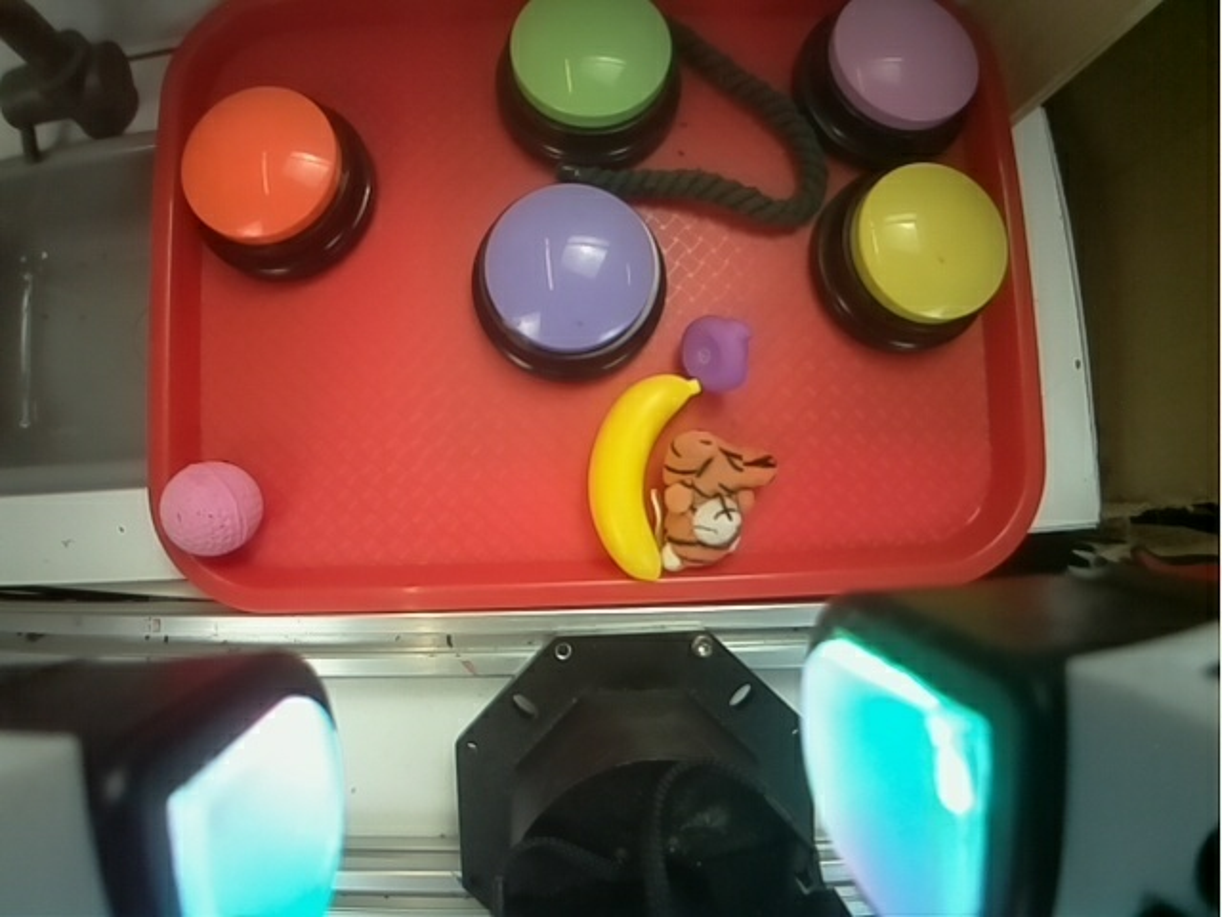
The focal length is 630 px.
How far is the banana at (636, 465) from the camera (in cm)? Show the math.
Actual size ≈ 8.4 cm
Endpoints: (616, 563), (655, 374)
Size in pixels = √((655 − 616)² + (563 − 374)²) = 193 px
Distance = focal length × actual size ÷ size in pixels = 630 × 8.4 ÷ 193 = 27.4 cm
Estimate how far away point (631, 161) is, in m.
0.290
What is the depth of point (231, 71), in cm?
29.5
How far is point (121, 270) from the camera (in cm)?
29.3
